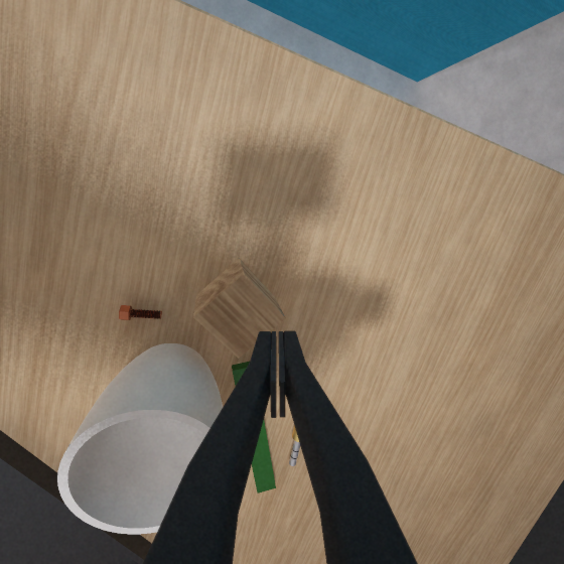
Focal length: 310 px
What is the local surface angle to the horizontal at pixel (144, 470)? approx. 85 degrees
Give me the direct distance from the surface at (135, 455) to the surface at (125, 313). approx. 91 mm
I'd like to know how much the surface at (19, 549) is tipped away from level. approx. 0 degrees
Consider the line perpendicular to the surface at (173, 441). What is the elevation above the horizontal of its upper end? approx. 10 degrees
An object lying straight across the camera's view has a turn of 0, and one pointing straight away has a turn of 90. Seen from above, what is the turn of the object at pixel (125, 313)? approx. 9 degrees
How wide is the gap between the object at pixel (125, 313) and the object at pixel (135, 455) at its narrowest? approx. 19 mm
